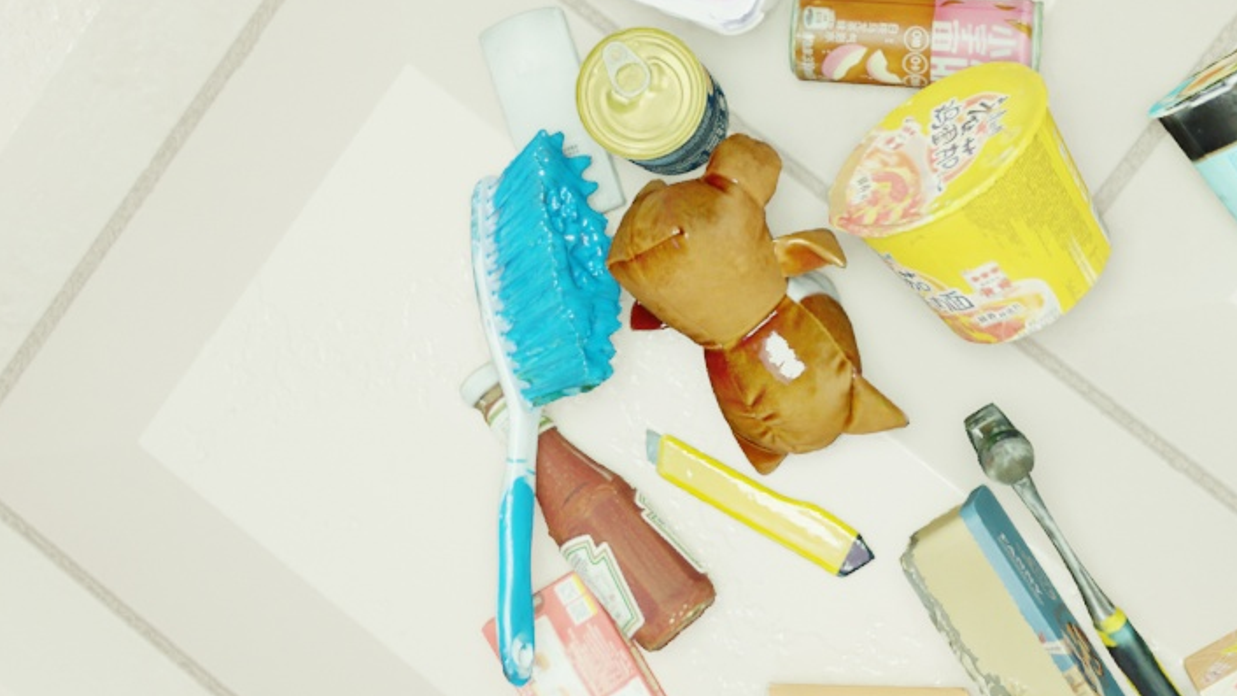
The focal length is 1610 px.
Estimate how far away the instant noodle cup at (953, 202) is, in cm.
91.3
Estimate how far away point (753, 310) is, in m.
0.881
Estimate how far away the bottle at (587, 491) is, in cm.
99.4
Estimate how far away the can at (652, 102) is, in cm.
95.4
